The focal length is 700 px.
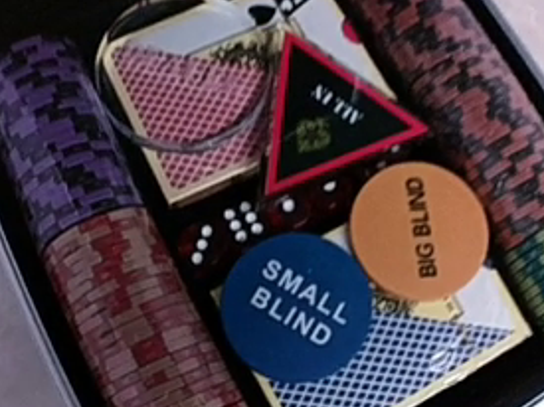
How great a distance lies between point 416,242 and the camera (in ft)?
0.750

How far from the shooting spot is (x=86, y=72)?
23.6cm

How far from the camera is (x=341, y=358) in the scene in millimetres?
216

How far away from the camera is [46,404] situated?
231 millimetres

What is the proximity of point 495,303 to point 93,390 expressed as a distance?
13.5 cm

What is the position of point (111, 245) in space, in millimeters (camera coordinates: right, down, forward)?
(-48, 13, 206)

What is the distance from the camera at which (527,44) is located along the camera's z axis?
0.294 m

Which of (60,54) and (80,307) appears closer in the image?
(80,307)

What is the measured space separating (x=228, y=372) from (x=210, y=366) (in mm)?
16

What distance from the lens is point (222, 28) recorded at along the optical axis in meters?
0.245

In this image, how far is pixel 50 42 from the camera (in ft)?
0.751

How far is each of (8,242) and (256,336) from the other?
86 mm

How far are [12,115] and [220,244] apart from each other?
0.081m

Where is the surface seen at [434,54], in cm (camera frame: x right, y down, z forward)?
(5.7, -5.3, 23.9)

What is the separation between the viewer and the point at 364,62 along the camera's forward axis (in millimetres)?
253

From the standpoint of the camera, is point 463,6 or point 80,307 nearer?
point 80,307

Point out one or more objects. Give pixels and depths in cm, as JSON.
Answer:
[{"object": "red-backed card deck", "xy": [177, 105], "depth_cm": 23.7}, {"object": "red-and-black triangle marker", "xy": [329, 119], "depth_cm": 23.4}, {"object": "blue-backed card deck", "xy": [404, 360], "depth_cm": 22.0}]
